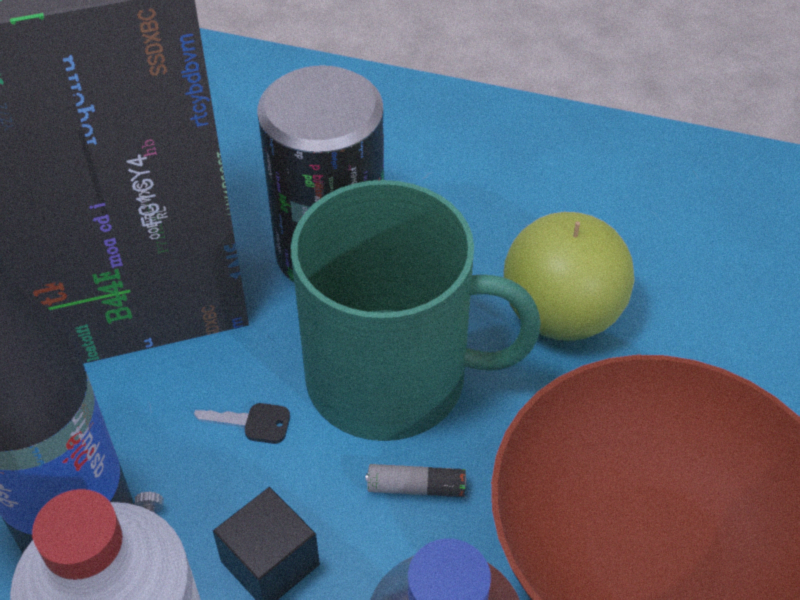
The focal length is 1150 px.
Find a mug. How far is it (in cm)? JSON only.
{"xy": [384, 272], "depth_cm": 63.8}
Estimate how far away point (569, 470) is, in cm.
58.9
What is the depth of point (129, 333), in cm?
63.6
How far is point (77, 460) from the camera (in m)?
0.504
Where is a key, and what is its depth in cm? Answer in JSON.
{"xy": [254, 421], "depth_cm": 61.7}
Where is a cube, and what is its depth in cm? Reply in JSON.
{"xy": [267, 546], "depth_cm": 53.7}
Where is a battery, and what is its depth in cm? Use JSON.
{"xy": [416, 480], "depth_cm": 58.3}
